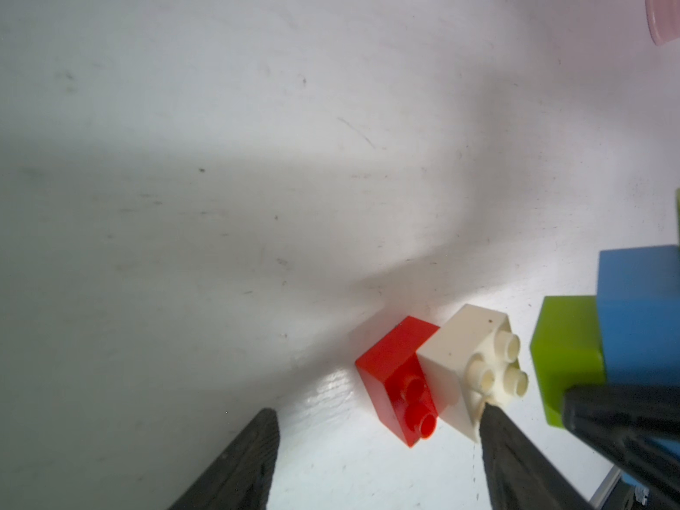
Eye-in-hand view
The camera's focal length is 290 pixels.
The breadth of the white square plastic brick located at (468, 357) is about 37 millimeters.
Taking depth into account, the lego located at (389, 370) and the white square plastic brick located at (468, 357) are 26 millimeters apart.
